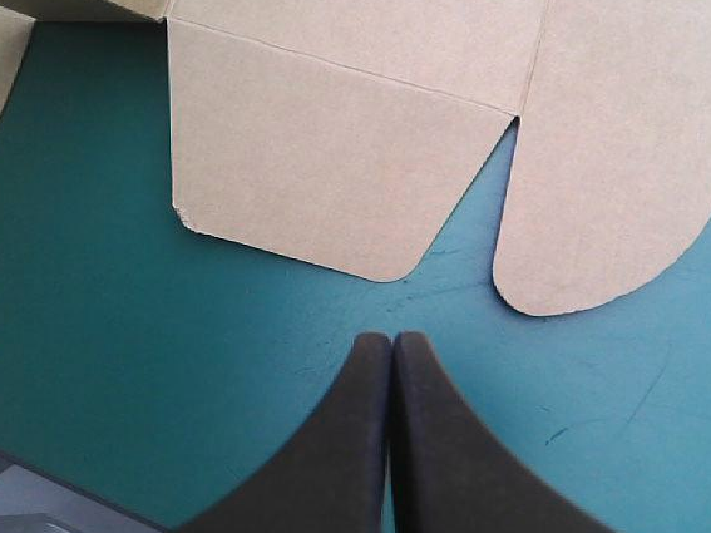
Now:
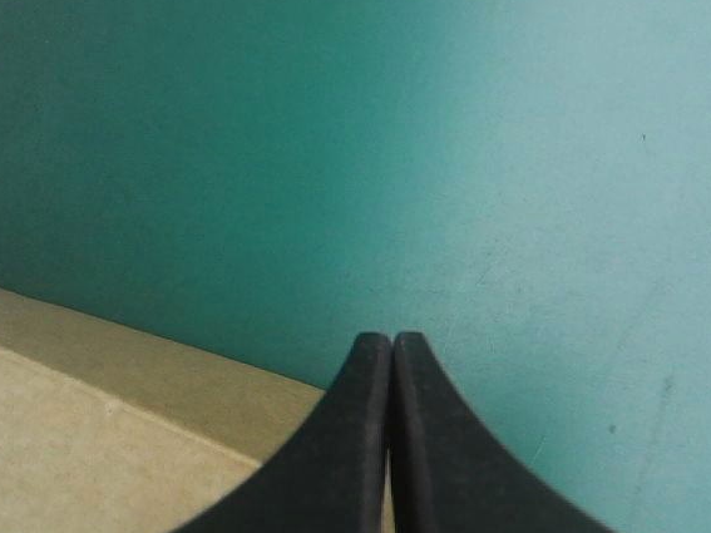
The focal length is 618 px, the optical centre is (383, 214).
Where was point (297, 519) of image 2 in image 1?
on the gripper
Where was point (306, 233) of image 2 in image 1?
out of view
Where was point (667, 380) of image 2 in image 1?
out of view
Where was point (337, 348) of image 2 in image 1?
out of view
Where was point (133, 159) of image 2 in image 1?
out of view
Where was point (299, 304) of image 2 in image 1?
out of view
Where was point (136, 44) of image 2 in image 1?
out of view
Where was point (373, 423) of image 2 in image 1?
on the gripper
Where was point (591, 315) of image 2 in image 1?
out of view
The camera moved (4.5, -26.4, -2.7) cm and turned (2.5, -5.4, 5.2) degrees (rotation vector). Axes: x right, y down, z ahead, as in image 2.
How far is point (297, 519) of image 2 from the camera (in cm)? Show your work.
Same point in image 1: it moves with the camera, so can't triangulate
Depth by eye ≈ 6.2 cm
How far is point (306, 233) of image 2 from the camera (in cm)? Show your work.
Same point in image 1: out of view, so can't triangulate
Depth by eye ≈ 40.4 cm
